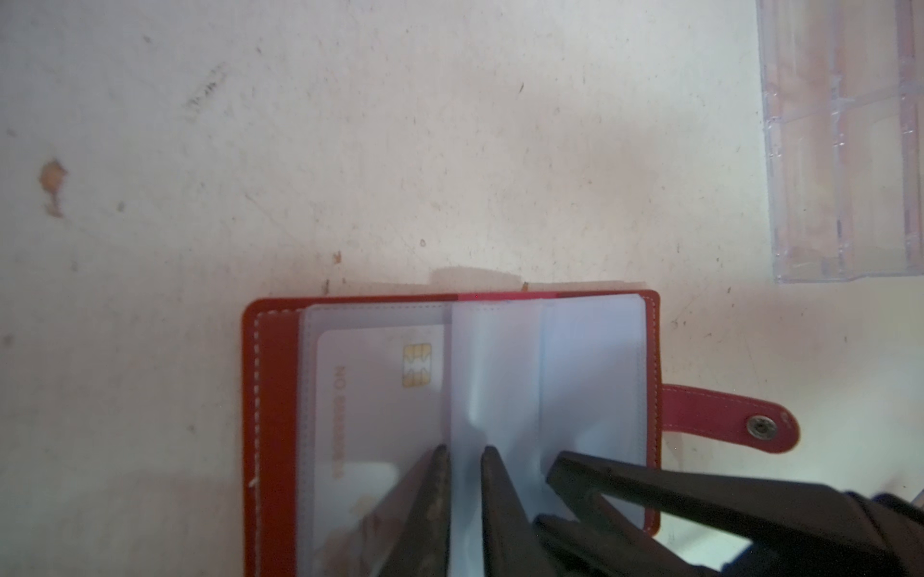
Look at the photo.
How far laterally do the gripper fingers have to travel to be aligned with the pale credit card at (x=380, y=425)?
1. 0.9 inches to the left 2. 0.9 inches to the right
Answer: 1.
